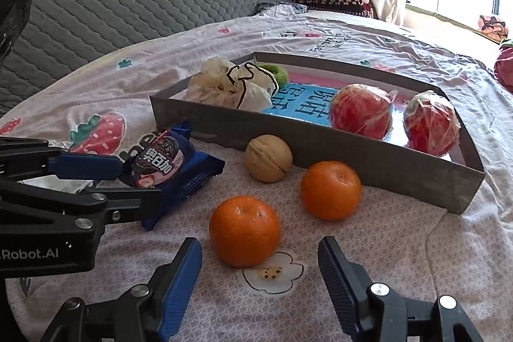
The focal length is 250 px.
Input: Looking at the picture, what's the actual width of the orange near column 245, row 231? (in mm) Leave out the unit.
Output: 38
